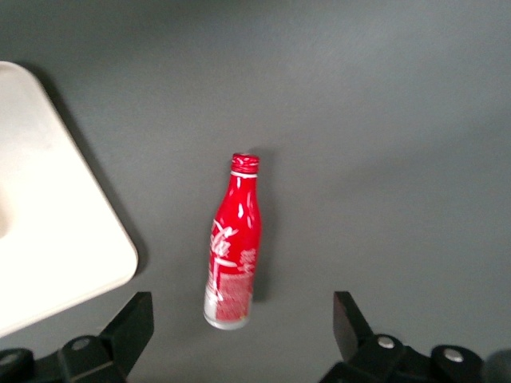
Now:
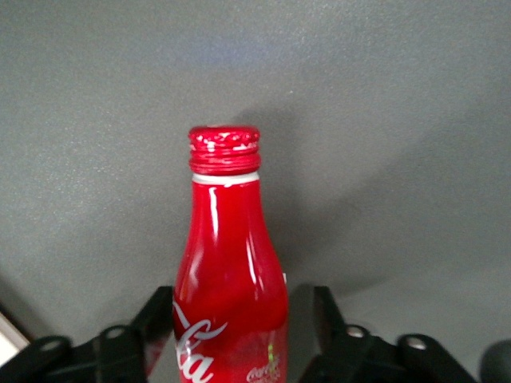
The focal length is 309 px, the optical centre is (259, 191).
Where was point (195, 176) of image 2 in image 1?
[232, 172]
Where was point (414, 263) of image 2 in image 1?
[320, 225]
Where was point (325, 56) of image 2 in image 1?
[292, 129]
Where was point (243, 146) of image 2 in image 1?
[253, 163]
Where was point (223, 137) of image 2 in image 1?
[246, 159]
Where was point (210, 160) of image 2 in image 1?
[239, 167]
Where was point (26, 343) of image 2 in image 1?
[130, 238]
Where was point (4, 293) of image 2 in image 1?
[125, 212]
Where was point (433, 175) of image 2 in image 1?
[332, 187]
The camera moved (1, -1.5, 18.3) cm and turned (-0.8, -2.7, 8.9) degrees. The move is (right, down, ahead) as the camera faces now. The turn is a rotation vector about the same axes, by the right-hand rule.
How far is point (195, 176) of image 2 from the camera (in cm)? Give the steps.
Same point in image 1: (232, 172)
Lens distortion: small
Corrected for the turn = (232, 172) rotated by (0.8, 2.7, -8.9) degrees = (244, 171)
Disparity in x = 244 - 195 = 49 px
Pixels from centre = 244 - 259 = -15 px
Depth = (focal length * move right - pixels from centre * move ahead) / disparity = (309 * 1 - (-15) * 18.3) / 49 = (309 - (-274.5)) / 49 = 583.5 / 49 = 11.9 cm
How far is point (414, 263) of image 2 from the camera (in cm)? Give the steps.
Same point in image 1: (320, 225)
Lens distortion: small
Corrected for the turn = (320, 225) rotated by (0.8, 2.7, -8.9) degrees = (339, 210)
Disparity in x = 339 - 414 = -75 px
Pixels from centre = 339 - 259 = 80 px
Depth = (focal length * move right - pixels from centre * move ahead) / disparity = (309 * 1 - 80 * 18.3) / (-75) = (309 - 1464) / (-75) = -1155 / (-75) = 15.4 cm
